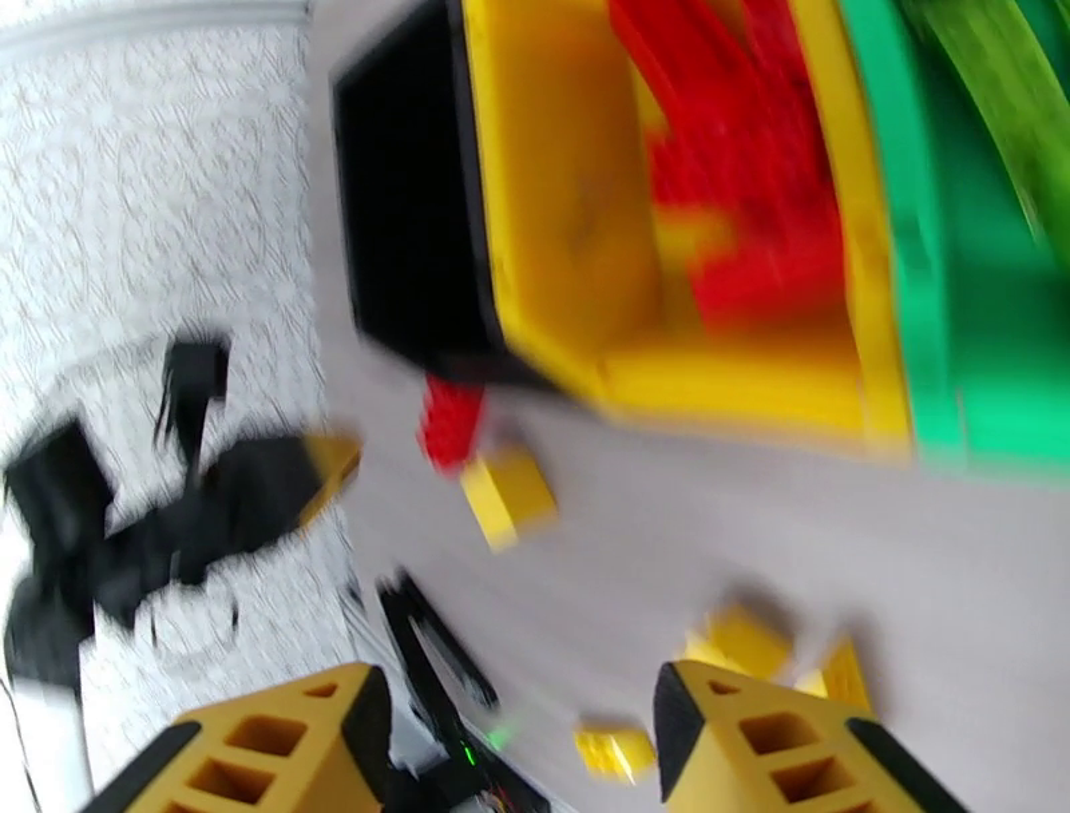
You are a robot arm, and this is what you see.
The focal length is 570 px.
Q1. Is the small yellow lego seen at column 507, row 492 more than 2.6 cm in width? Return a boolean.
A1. True

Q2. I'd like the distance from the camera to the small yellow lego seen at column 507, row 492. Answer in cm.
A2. It's 29.8 cm away.

